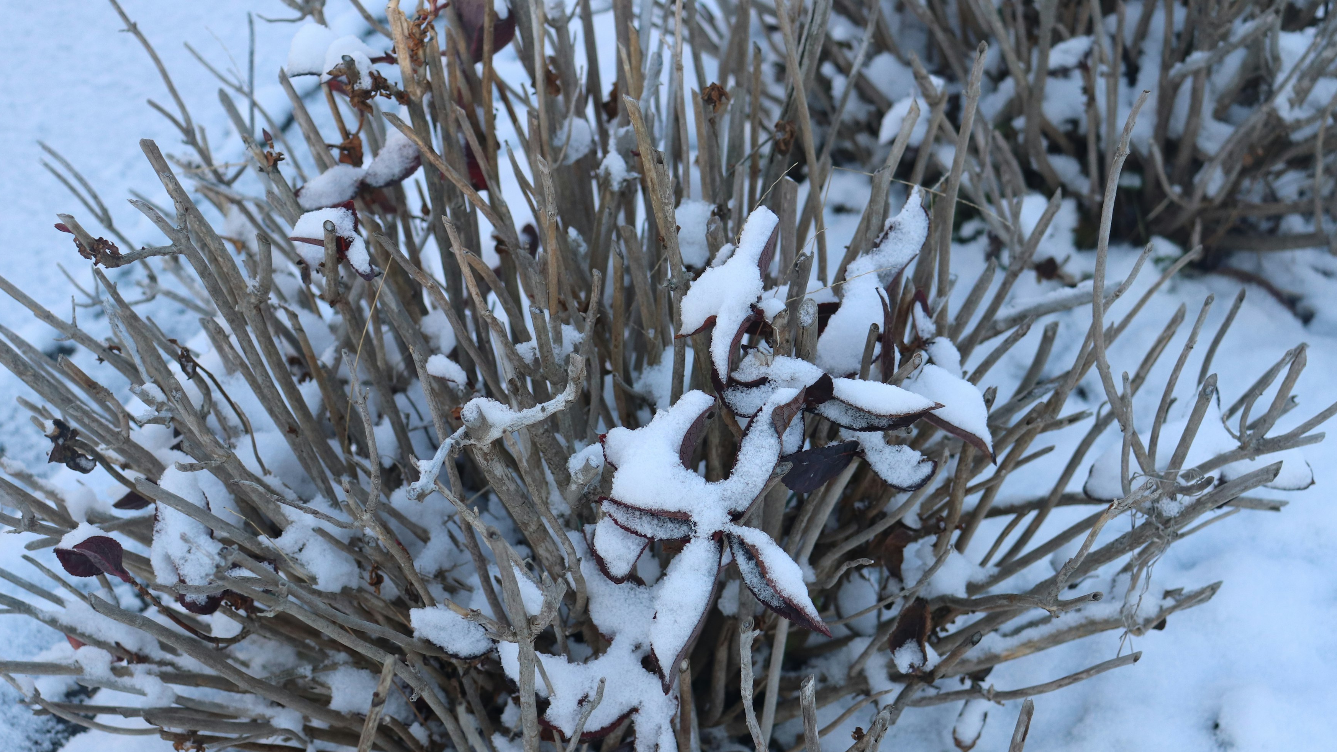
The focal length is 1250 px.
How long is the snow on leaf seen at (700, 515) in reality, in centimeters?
~9.5 centimeters
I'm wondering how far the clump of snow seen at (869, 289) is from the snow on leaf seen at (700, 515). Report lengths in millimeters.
~113 millimeters
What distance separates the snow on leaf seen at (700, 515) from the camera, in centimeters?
~40.4 centimeters
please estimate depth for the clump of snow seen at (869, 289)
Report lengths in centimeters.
~45.3 centimeters
